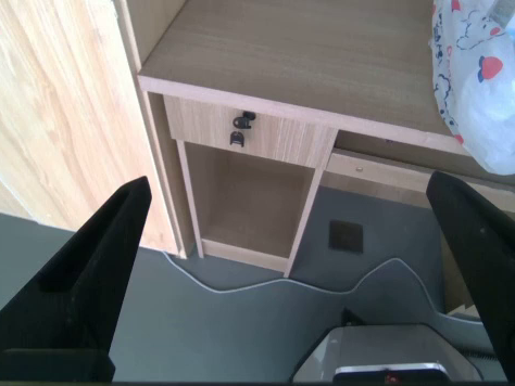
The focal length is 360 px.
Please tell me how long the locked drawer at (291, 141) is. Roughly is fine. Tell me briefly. close to 28cm
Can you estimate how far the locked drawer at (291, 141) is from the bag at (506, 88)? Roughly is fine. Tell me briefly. Roughly 29cm in a straight line.
